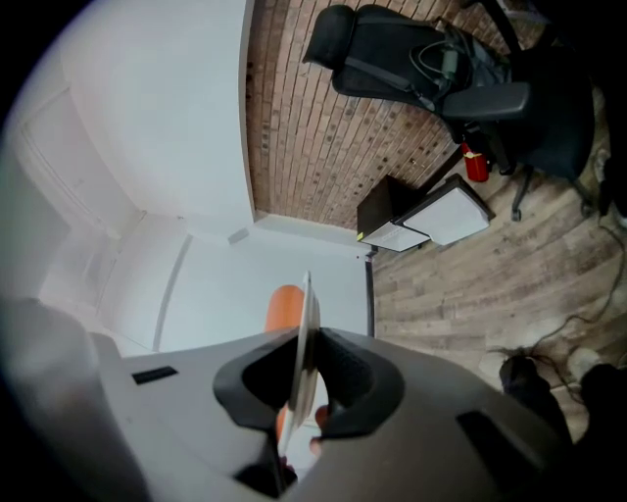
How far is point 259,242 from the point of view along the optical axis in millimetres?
1512

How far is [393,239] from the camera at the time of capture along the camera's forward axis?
3.399ft

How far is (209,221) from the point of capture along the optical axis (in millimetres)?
1335

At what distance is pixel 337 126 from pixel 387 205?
56.5 centimetres

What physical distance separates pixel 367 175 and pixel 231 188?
1.059m

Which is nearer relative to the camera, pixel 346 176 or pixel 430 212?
pixel 430 212

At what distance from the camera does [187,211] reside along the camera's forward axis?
1277mm

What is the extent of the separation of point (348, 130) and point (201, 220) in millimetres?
1557

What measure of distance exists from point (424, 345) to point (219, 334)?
63.98 inches

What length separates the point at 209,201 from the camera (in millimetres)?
1158

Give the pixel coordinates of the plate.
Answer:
[306,333]

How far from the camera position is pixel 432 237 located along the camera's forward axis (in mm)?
769

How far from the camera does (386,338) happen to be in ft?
3.919

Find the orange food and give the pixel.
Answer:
(285, 306)

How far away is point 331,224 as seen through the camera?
1.570 meters

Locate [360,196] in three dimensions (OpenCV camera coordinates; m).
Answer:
(0.392, -0.481, 1.195)

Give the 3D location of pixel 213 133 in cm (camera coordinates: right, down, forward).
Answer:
(-59.9, -70.4, 63.4)

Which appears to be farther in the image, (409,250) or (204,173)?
(409,250)

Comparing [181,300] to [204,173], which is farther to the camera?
[181,300]
